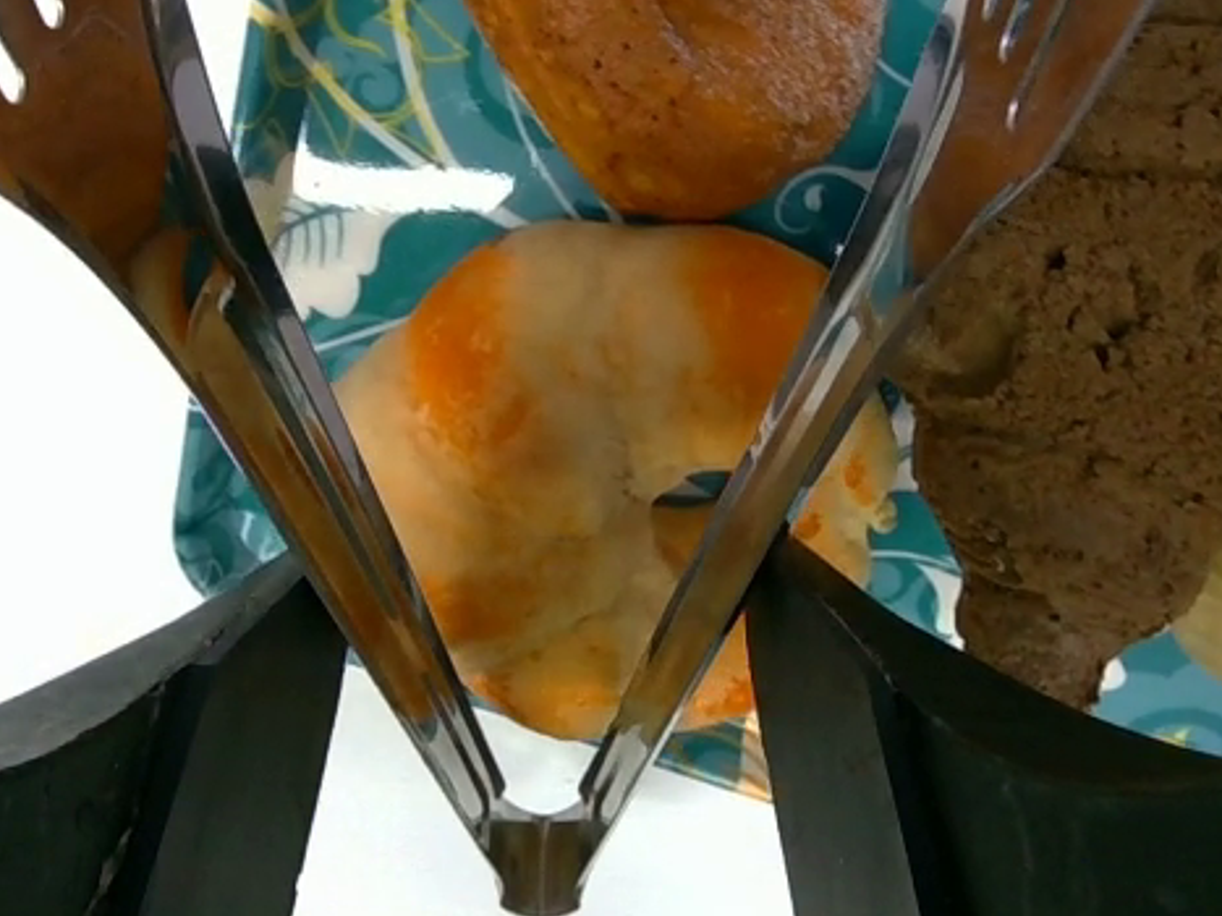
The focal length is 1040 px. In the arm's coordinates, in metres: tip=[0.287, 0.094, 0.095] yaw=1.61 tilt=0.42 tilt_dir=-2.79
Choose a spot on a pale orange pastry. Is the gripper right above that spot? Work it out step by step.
Pale orange pastry: pixel (529, 456)
Going straight down, the gripper lands at: (570, 463)
Offset right in the image ≈ -0.006 m
Offset up in the image ≈ 0.001 m
Image right, in the arm's axes = (cos(yaw), sin(yaw)) = (cos(1.61), sin(1.61)) = (-0.039, 0.999)
Image up, in the arm's axes = (-sin(yaw), cos(yaw)) = (-0.999, -0.039)
Move = offset right × image right + offset up × image up = -0.006 × (-0.039, 0.999) + 0.001 × (-0.999, -0.039) = (-0.001, -0.006) m
New position = tip + move = (0.287, 0.094) + (-0.001, -0.006) = (0.286, 0.088) m
Length of the move = √((-0.001)² + (-0.006)²) = 0.006 m
Lined up (within 0.02 m)? 0.006 < 0.02, so yes
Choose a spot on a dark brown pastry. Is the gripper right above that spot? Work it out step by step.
Dark brown pastry: pixel (1155, 299)
Going straight down, the gripper lands at: (570, 463)
Offset right in the image ≈ 0.082 m
Offset up in the image ≈ 0.033 m
Image right, in the arm's axes = (cos(yaw), sin(yaw)) = (cos(1.61), sin(1.61)) = (-0.039, 0.999)
Image up, in the arm's axes = (-sin(yaw), cos(yaw)) = (-0.999, -0.039)
Move = offset right × image right + offset up × image up = 0.082 × (-0.039, 0.999) + 0.033 × (-0.999, -0.039) = (-0.036, 0.081) m
New position = tip + move = (0.287, 0.094) + (-0.036, 0.081) = (0.251, 0.175) m
Length of the move = √((-0.036)² + 0.081²) = 0.089 m
Lined up (within 0.02 m)? 0.089 ≥ 0.02, so no
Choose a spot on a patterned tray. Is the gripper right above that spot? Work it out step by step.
Patterned tray: pixel (331, 11)
Going straight down, the gripper lands at: (570, 463)
Offset right in the image ≈ -0.045 m
Offset up in the image ≈ 0.065 m
Image right, in the arm's axes = (cos(yaw), sin(yaw)) = (cos(1.61), sin(1.61)) = (-0.039, 0.999)
Image up, in the arm's axes = (-sin(yaw), cos(yaw)) = (-0.999, -0.039)
Move = offset right × image right + offset up × image up = -0.045 × (-0.039, 0.999) + 0.065 × (-0.999, -0.039) = (-0.063, -0.047) m
New position = tip + move = (0.287, 0.094) + (-0.063, -0.047) = (0.224, 0.047) m
Length of the move = √((-0.063)² + (-0.047)²) = 0.079 m
Lined up (within 0.02 m)? 0.079 ≥ 0.02, so no
